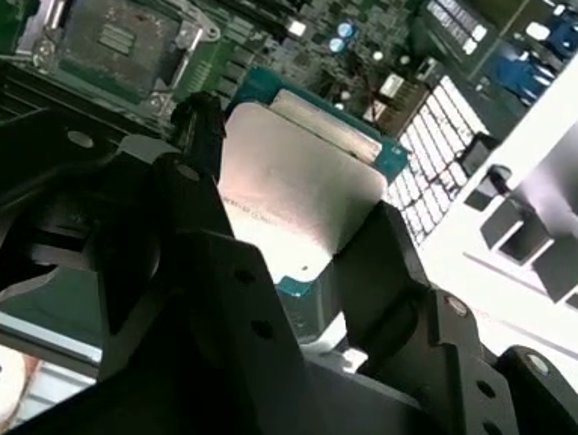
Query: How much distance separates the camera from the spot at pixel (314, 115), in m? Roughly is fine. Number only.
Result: 0.14
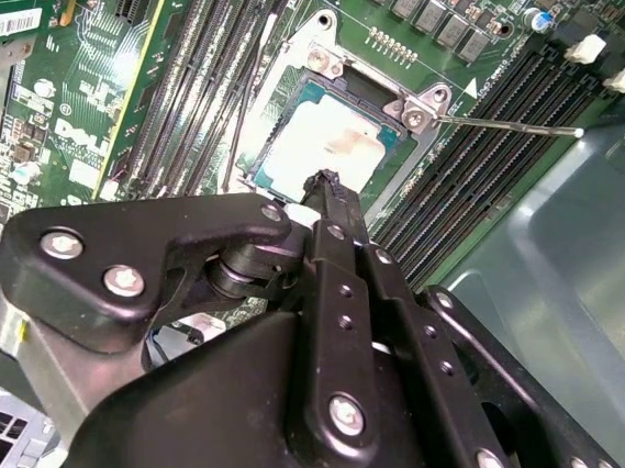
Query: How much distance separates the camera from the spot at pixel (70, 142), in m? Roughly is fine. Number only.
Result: 0.20
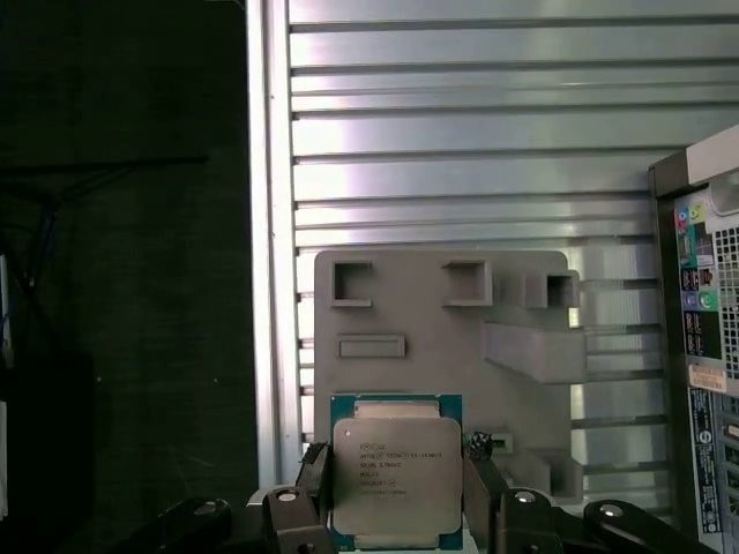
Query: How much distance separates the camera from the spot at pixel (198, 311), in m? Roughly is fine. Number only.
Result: 1.23
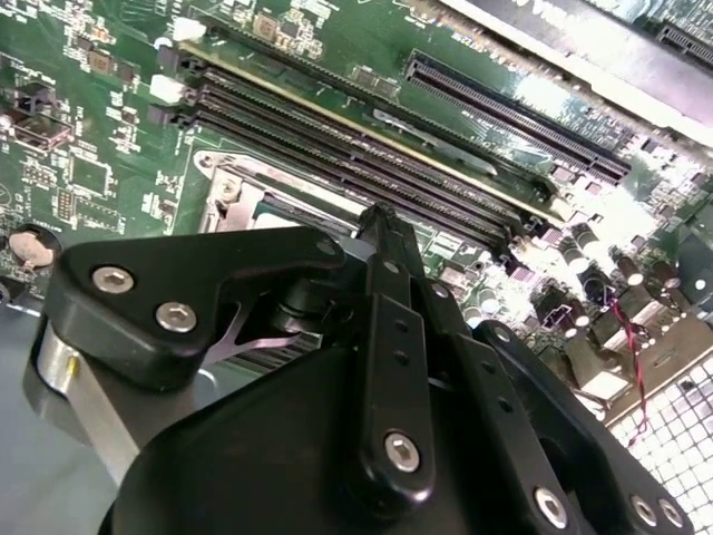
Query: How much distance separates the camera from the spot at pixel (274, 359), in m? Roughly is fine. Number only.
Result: 0.25
